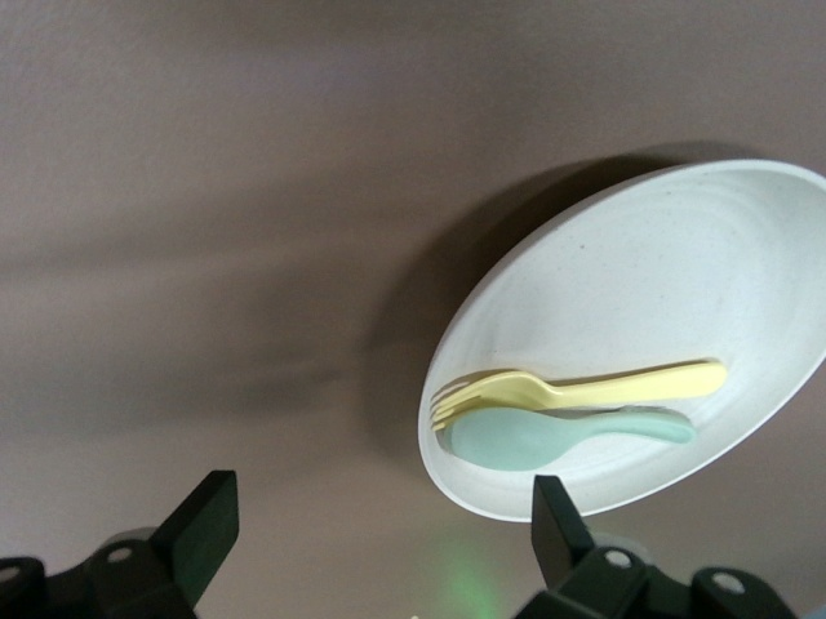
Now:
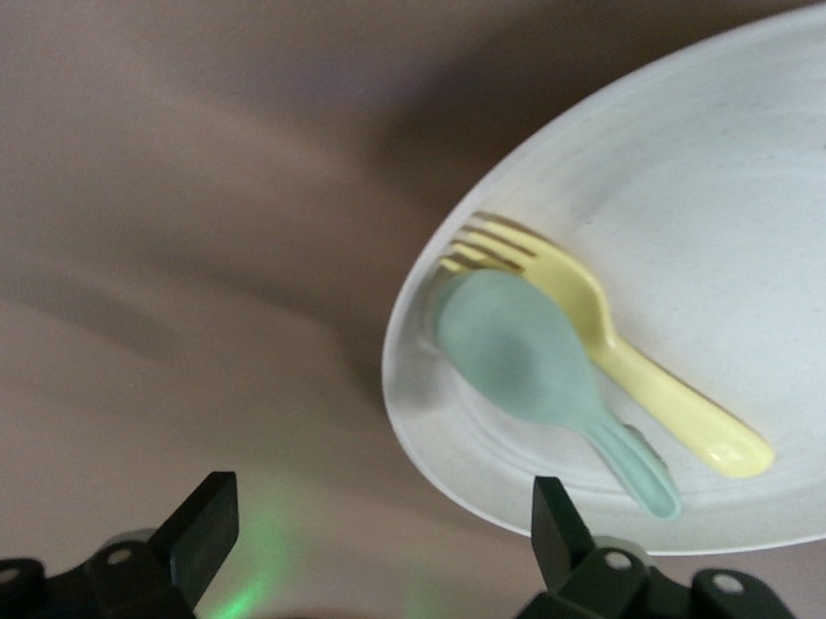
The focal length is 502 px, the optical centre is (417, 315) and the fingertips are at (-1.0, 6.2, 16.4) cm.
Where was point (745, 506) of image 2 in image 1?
[735, 402]
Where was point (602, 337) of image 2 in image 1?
[547, 395]
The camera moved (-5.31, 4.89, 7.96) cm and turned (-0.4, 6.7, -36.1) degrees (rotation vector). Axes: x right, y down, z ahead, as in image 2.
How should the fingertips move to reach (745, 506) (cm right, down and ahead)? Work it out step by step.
Match in image 1: (735, 402)
Lens distortion: small
With the camera's turn undone = (735, 402) rotated by (0.4, -6.7, 36.1) degrees = (559, 538)
Parallax in x = 559 − 745 = -186 px
Pixels from centre = 559 − 417 = 142 px
Depth = (focal length × move right − pixels from centre × move ahead) ÷ parallax = (502 × (-5.31) − 142 × 7.96) ÷ (-186) = (-2665.62 − 1130.32) ÷ (-186) = -3795.94 ÷ (-186) = 20.4 cm
Right of the camera ≈ 13.5 cm
Down from the camera ≈ 7.9 cm
From the fingertips = (right, down, depth) − fingertips = (13.5, 7.9, 20.4) − (-1.0, 6.2, 16.4) = (14.5, 1.7, 4.0) cm
Between the fingers? no
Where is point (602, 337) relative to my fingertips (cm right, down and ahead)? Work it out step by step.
Match in image 1: (547, 395)
Lens distortion: small
With the camera's turn undone = (547, 395) rotated by (0.4, -6.7, 36.1) degrees = (420, 433)
Parallax in x = 420 − 602 = -182 px
Pixels from centre = 420 − 417 = 3 px
Depth = (focal length × move right − pixels from centre × move ahead) ÷ parallax = (502 × (-5.31) − 3 × 7.96) ÷ (-182) = (-2665.62 − 23.88) ÷ (-182) = -2689.5 ÷ (-182) = 14.8 cm
Right of the camera = (x − centre x) × depth ÷ focal length = (602 − 417) × 14.8 ÷ 502 = 5.5 cm
Down from the camera = (y − centre y) × depth ÷ focal length = (337 − 315) × 14.8 ÷ 502 = 0.6 cm
From the fingertips = (right, down, depth) − fingertips = (5.5, 0.6, 14.8) − (-1.0, 6.2, 16.4) = (6.5, -5.6, -1.6) cm
Between the fingers? no
